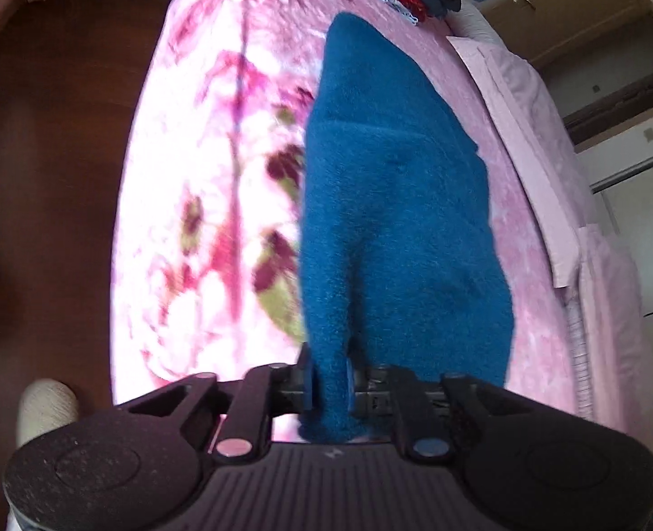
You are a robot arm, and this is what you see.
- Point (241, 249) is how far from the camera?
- 20 centimeters
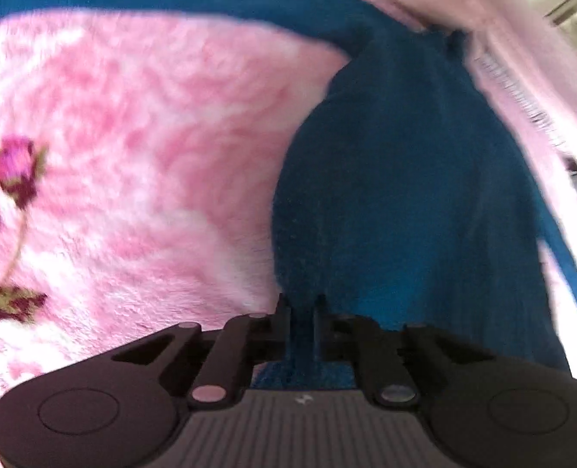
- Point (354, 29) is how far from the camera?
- 32 centimeters
